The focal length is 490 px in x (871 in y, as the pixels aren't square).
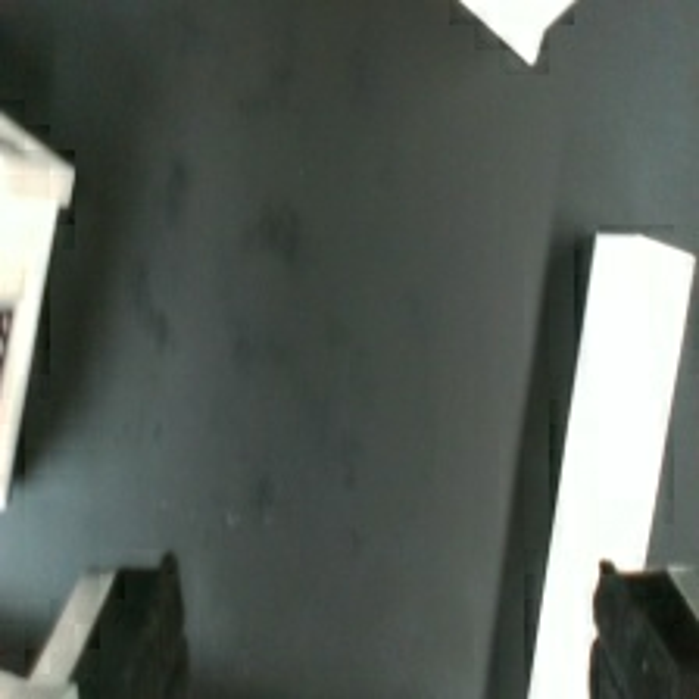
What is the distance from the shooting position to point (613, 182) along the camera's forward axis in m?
0.20

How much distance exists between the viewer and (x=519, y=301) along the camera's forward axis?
202 millimetres

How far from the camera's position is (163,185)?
0.20 m

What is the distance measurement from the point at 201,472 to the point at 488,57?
5.91 inches

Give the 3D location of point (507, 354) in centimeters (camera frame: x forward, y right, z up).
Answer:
(20.4, 6.3, -0.2)

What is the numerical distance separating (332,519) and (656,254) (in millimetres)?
134

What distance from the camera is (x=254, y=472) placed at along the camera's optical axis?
20.6 centimetres

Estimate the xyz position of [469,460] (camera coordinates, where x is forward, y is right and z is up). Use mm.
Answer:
(207, 48, -27)

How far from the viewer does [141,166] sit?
19.5 centimetres

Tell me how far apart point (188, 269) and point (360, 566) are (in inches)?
3.91

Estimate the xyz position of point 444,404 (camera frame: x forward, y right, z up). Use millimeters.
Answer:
(205, 38, -14)

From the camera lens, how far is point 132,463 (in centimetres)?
20.5

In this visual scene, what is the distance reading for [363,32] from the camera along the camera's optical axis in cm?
19.3

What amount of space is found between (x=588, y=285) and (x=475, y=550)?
0.252 ft

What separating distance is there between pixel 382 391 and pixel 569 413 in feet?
0.26

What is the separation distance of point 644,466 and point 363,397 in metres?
0.10

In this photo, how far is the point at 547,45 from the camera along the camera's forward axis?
0.20 meters

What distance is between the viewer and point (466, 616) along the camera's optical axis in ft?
0.69
